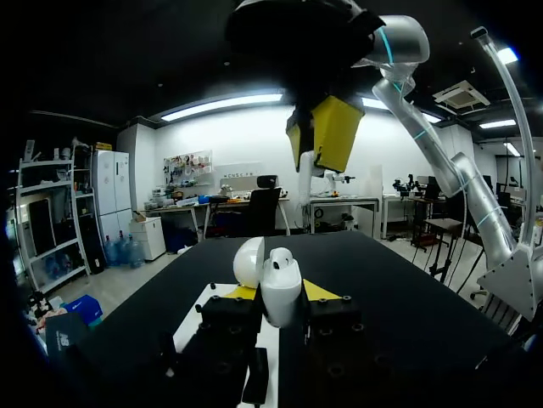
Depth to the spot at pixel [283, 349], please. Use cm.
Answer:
approximately 19.0 centimetres
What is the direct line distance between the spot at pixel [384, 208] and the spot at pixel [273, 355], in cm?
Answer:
approximately 307.7 centimetres
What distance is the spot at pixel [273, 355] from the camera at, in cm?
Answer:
approximately 17.5 centimetres
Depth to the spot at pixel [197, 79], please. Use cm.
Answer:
approximately 226.6 centimetres
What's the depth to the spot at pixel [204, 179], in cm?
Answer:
approximately 307.9 centimetres
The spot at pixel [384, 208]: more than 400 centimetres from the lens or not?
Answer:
no
